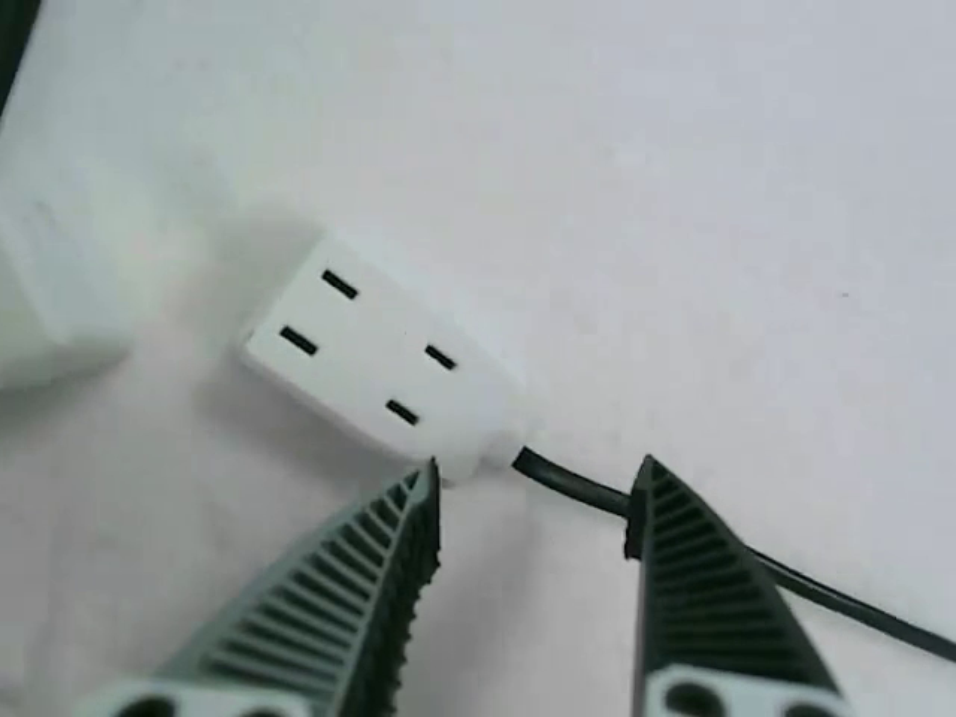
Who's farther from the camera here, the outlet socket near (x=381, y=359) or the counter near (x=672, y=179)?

counter

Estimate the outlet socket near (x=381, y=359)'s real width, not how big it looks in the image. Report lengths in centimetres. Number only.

2.8

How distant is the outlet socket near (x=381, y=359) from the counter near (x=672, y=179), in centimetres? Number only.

8.2

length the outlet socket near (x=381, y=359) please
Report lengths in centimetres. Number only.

6.1

